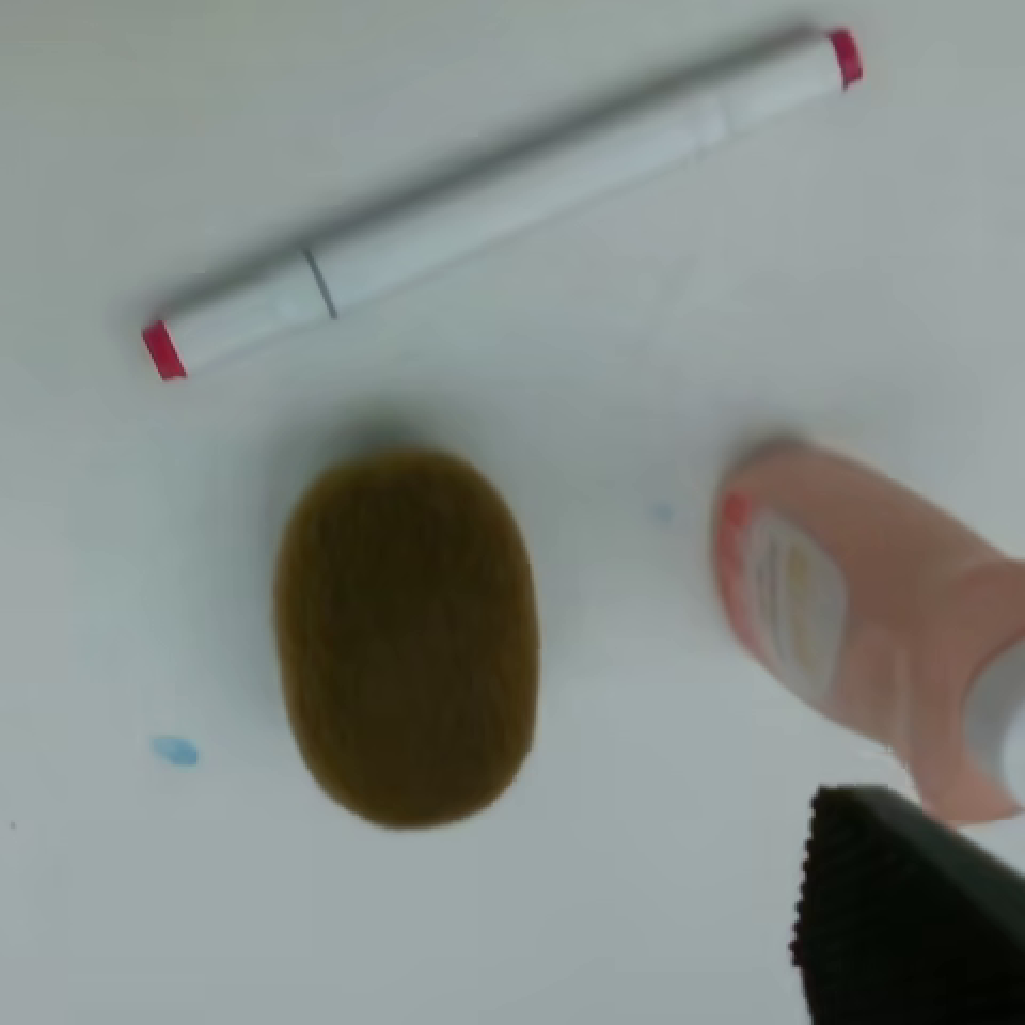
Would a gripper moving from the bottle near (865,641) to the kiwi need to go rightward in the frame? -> No.
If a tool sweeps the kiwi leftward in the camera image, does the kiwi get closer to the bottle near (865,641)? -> No.
